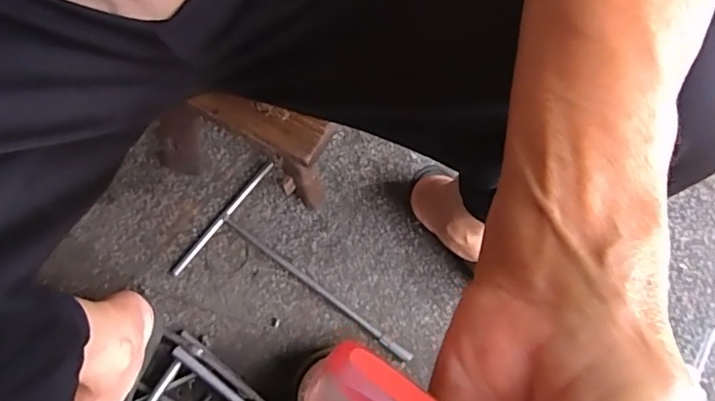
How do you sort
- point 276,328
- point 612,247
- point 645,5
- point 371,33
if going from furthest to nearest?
point 276,328 → point 371,33 → point 645,5 → point 612,247

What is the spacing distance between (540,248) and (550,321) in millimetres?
22

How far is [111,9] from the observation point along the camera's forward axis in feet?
1.178

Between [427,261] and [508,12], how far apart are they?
398 mm

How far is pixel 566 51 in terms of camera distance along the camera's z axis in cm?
17.7

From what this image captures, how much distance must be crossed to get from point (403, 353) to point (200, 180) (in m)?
0.332

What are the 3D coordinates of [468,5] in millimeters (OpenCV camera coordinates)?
(65, -114, 312)

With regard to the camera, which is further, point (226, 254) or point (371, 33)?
point (226, 254)

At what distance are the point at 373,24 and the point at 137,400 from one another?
0.479 m

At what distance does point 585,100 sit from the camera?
0.553ft

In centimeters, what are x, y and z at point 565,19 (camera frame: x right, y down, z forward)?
(7.1, -6.2, 18.2)

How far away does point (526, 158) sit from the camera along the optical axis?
0.172 metres

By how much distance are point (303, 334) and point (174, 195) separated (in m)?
0.242

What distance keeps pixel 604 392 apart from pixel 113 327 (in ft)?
1.498

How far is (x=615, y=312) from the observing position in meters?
0.140

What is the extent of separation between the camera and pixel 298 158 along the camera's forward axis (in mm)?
497

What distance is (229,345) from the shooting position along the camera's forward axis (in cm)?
62.2

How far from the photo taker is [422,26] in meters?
0.329

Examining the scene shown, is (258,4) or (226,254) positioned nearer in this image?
(258,4)

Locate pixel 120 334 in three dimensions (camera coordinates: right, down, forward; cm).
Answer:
(-21.7, 12.3, 48.9)

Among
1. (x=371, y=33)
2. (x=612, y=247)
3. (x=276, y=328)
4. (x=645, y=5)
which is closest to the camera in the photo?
(x=612, y=247)

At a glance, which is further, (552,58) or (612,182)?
(552,58)

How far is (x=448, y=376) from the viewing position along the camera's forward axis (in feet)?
0.551
